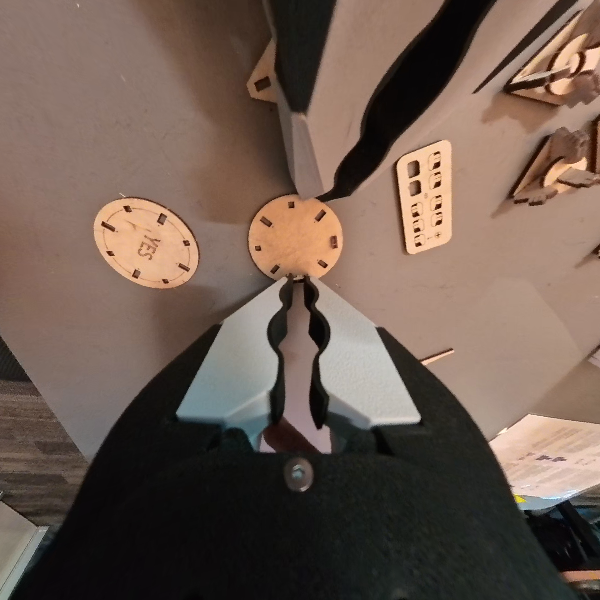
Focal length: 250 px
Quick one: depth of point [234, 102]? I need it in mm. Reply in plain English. Measured from the camera, point [234, 102] is 106mm away.
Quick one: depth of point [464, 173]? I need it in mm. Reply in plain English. Measured from the camera, point [464, 173] is 127mm away.
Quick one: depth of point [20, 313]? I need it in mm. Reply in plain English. Measured from the camera, point [20, 313] is 163mm away.
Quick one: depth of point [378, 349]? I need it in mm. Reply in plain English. Measured from the camera, point [378, 349] is 85mm away.
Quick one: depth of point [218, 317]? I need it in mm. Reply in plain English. Measured from the camera, point [218, 317] is 172mm away.
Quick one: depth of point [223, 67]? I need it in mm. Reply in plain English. Measured from the camera, point [223, 67] is 100mm away.
